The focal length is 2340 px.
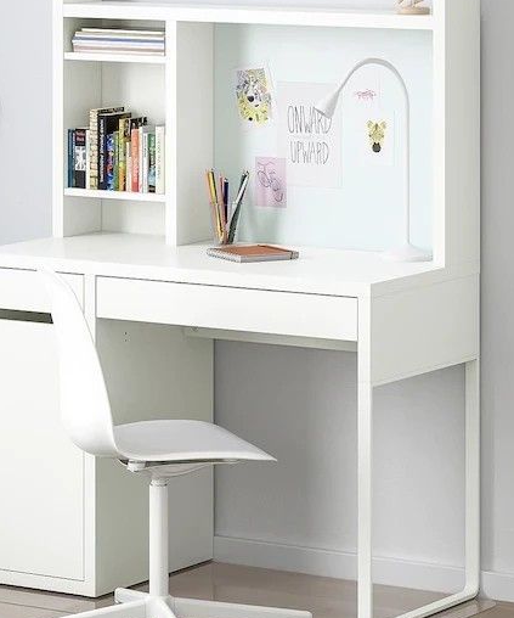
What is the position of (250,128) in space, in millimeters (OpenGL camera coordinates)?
(-15, 445, -5764)

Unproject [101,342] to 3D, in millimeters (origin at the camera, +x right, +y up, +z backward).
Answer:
(-362, -78, -5449)

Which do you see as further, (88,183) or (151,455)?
(88,183)

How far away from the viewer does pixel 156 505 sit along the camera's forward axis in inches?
198

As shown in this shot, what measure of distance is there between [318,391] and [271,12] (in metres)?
0.97

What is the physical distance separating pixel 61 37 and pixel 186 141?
421 mm

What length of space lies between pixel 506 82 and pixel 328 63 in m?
0.47

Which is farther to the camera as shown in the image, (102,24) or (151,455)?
(102,24)

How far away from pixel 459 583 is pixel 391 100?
1154 millimetres

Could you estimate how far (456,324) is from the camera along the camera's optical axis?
535cm

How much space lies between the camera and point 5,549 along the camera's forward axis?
5629 millimetres

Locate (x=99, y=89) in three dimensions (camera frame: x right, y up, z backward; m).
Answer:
(-0.41, 0.56, -5.99)

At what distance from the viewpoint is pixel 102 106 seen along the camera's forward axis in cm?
601

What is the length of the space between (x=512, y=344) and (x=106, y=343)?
94cm

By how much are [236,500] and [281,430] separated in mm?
252

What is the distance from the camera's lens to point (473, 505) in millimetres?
5450

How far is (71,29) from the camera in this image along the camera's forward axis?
583 cm

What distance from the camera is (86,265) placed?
5396mm

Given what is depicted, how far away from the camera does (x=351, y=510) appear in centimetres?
576

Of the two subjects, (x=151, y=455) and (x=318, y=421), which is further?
(x=318, y=421)

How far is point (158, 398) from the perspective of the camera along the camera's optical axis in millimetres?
5685
